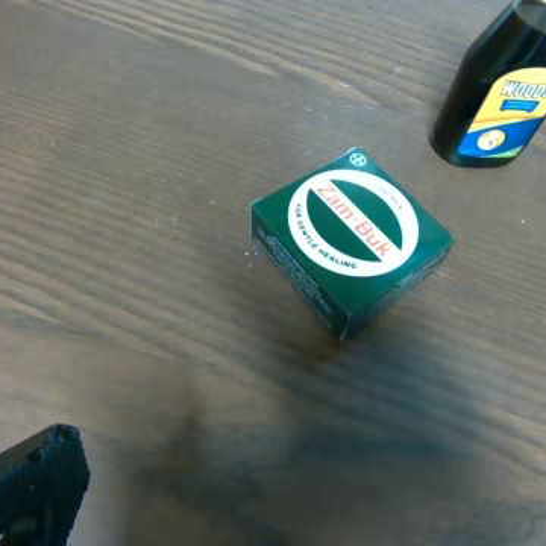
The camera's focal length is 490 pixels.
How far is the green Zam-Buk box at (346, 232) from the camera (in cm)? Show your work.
Physical size ≈ 6.6 cm
Endpoints: (290, 281), (400, 186)
Apparent size = √((400 - 290)² + (281 - 186)²) = 145 px
Distance = focal length × physical size / apparent size = 490 × 6.6 / 145 = 22.3 cm
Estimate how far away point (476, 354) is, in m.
0.214
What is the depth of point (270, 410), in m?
0.191
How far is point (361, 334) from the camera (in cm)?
21.2
